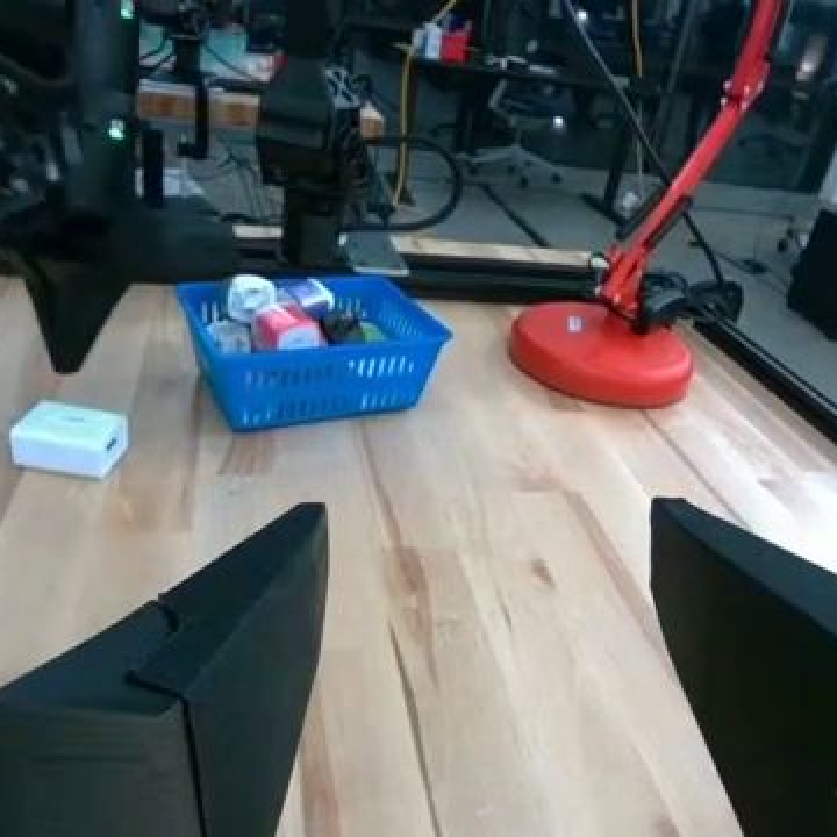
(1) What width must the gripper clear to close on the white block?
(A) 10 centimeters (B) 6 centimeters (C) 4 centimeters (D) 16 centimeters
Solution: C
